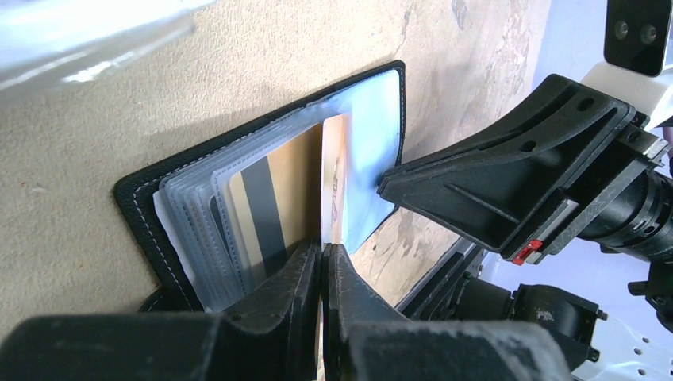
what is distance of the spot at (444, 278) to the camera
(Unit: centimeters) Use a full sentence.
From the viewpoint of this photo, the spot at (444, 278) is 39.3 cm away.
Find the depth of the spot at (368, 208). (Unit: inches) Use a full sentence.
The z-distance from the camera to the spot at (368, 208) is 8.2 in.
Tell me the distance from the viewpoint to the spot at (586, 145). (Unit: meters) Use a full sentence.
The estimated depth of the spot at (586, 145) from the camera is 0.173 m.
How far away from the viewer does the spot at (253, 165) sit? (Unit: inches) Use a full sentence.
The depth of the spot at (253, 165) is 4.4 in.
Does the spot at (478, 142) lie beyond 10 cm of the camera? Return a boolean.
true
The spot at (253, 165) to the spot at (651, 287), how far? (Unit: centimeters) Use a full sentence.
The estimated distance from the spot at (651, 287) to the spot at (253, 165) is 27.6 cm.
